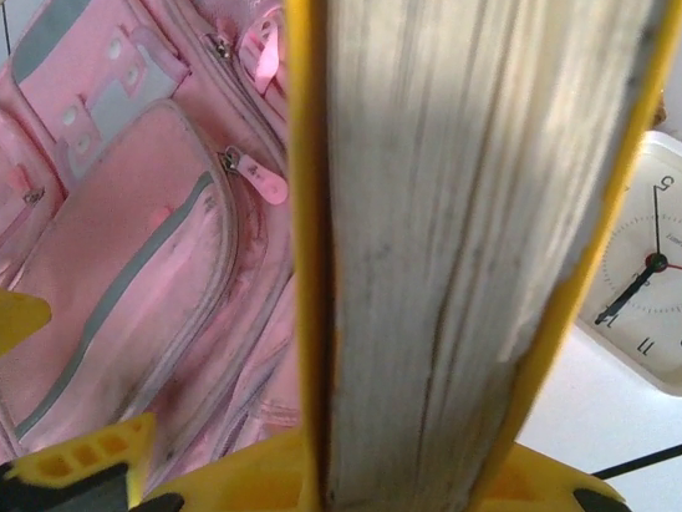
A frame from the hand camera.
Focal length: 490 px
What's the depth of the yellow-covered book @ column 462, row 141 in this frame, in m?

0.045 m

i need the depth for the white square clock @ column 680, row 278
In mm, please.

204 mm

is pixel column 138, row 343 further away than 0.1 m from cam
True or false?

true

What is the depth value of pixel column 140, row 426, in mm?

217 mm

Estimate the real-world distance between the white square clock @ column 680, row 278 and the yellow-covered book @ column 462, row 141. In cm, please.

21.0 cm

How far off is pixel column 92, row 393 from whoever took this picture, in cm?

26.5 cm

